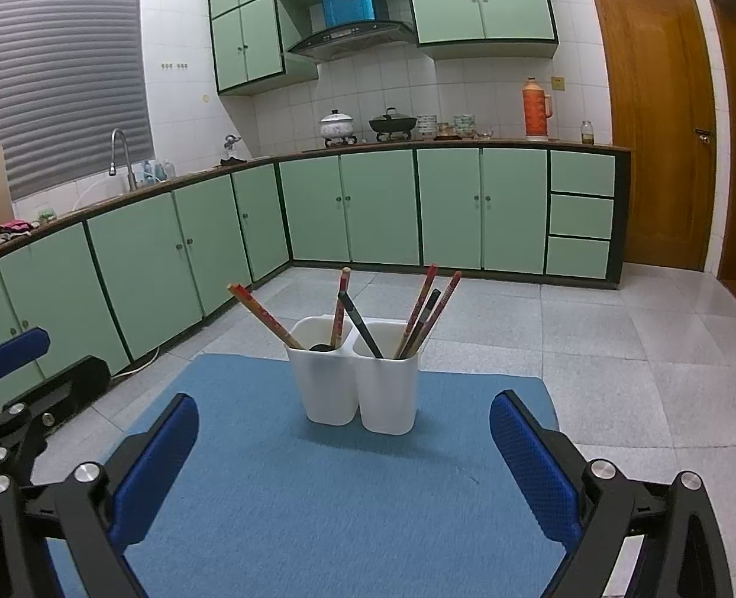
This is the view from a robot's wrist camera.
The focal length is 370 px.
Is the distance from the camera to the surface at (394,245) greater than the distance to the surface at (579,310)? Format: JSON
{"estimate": true}
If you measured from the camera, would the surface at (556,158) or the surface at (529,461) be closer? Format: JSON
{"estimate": "surface at (529,461)"}
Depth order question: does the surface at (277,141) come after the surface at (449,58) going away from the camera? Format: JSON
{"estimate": true}
